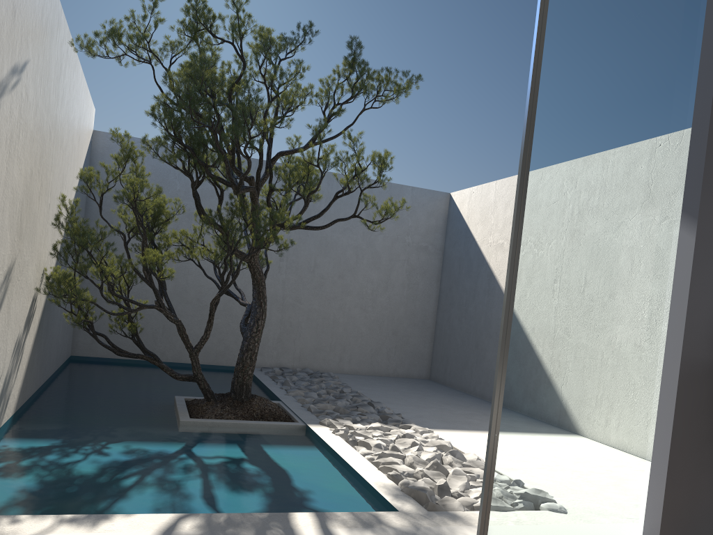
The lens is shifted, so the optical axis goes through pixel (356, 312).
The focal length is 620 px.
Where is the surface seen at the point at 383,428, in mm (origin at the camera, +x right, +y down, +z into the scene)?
(222, 966, 5104)

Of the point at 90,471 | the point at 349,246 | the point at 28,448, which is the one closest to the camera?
the point at 90,471

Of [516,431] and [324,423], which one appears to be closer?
[516,431]

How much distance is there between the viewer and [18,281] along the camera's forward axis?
405cm

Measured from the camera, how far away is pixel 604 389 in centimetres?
288

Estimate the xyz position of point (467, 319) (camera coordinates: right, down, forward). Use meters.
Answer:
(1.48, 0.10, 8.19)

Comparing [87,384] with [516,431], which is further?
[87,384]

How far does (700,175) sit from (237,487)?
112 inches

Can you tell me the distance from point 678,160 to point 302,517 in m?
2.48

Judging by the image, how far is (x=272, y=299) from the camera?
27.1 ft

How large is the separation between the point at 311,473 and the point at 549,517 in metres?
1.57

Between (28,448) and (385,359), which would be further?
(385,359)

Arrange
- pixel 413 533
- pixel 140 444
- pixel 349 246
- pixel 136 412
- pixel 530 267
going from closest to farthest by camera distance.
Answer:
pixel 530 267, pixel 413 533, pixel 140 444, pixel 136 412, pixel 349 246

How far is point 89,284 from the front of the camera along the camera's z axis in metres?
7.54

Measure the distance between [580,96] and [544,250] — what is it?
0.71 m

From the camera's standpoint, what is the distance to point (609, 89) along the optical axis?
279 cm

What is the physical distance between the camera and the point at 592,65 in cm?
276

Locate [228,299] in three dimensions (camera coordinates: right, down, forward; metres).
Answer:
(-1.68, -0.16, 8.09)

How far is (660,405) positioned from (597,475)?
18.0 inches

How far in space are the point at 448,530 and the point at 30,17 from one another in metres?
3.74

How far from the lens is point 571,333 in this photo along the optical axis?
2802 mm

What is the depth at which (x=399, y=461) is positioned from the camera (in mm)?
4095

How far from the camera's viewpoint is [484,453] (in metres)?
4.70
